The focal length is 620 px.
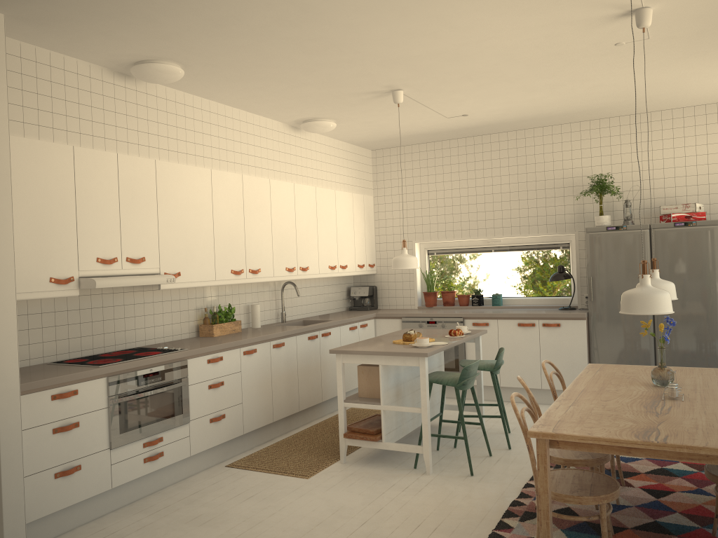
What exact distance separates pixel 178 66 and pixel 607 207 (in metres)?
4.46

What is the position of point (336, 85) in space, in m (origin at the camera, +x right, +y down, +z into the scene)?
(-0.17, -1.40, 4.86)

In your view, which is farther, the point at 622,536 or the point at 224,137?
the point at 224,137

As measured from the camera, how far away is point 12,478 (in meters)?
3.24

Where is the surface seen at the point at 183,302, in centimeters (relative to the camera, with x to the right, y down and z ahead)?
(-147, 32, 522)

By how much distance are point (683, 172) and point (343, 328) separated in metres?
3.71

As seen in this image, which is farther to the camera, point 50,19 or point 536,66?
point 536,66

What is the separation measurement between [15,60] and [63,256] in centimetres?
118

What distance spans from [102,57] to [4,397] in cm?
218

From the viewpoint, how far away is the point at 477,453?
4790 mm

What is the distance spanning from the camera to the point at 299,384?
225 inches

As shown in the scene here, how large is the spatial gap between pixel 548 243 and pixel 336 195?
7.88 ft

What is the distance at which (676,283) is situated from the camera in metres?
5.67

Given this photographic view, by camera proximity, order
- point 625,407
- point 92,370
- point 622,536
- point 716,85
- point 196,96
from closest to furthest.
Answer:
1. point 625,407
2. point 622,536
3. point 92,370
4. point 196,96
5. point 716,85

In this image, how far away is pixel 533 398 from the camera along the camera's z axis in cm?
333

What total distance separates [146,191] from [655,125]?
488 centimetres

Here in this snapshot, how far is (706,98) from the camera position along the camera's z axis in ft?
18.9

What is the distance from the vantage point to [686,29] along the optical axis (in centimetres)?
393

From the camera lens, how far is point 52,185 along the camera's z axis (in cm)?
381

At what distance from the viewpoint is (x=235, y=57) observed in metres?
4.12

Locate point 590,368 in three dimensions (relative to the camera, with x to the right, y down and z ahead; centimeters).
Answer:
(151, 68, 405)

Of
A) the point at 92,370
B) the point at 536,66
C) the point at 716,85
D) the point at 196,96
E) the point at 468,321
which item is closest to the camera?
the point at 92,370

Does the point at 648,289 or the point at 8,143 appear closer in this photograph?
the point at 648,289
